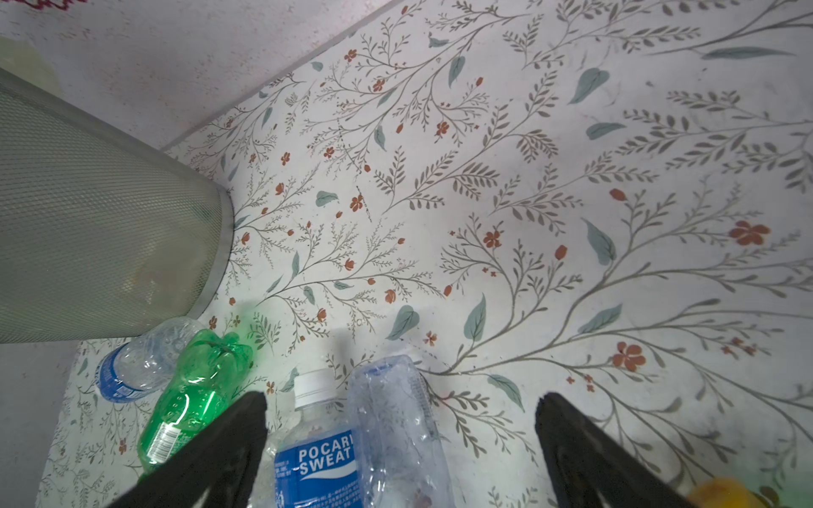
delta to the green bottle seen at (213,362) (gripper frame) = left: 18.6 cm, then down: 12.7 cm, then forward: 13.6 cm
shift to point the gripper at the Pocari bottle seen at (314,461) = left: 5.7 cm, then down: 10.5 cm
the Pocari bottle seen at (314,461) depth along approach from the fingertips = 4.2 cm
